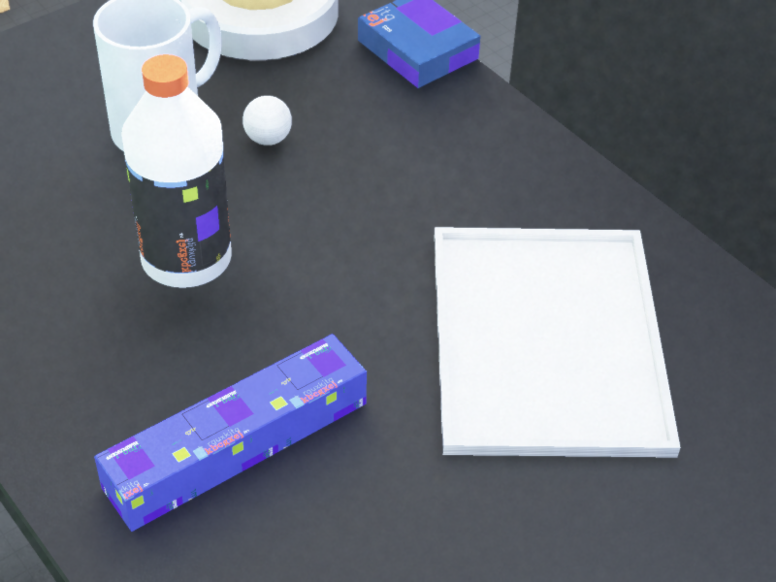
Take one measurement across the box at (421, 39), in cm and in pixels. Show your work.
True size ~ 8.9 cm
Edges: (381, 7), (457, 68)
Size in pixels = sqrt((457 - 381)**2 + (68 - 7)**2) = 97 px
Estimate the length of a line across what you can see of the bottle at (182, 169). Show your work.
True size ~ 6.6 cm
Edges: (128, 175), (224, 166)
Size in pixels = sqrt((224 - 128)**2 + (175 - 166)**2) = 96 px
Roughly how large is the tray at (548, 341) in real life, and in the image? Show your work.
True size ~ 15.8 cm
Edges: (438, 341), (660, 341)
Size in pixels = 660 - 438 = 222 px
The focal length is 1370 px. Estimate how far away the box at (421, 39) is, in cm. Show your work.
Distance from the camera = focal length * true size / size in pixels = 1370 * 8.9 / 97 = 125.7 cm
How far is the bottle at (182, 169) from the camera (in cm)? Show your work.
Distance from the camera = focal length * true size / size in pixels = 1370 * 6.6 / 96 = 94.2 cm
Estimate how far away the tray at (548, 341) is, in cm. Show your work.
Distance from the camera = focal length * true size / size in pixels = 1370 * 15.8 / 222 = 97.5 cm
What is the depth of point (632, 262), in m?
1.045
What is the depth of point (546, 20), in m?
1.672
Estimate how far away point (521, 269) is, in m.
1.037
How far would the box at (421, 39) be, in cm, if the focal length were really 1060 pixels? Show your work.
Distance from the camera = focal length * true size / size in pixels = 1060 * 8.9 / 97 = 97.3 cm
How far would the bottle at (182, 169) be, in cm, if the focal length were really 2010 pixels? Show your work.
Distance from the camera = focal length * true size / size in pixels = 2010 * 6.6 / 96 = 138.2 cm
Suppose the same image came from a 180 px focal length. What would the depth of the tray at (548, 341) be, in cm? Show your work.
Distance from the camera = focal length * true size / size in pixels = 180 * 15.8 / 222 = 12.8 cm
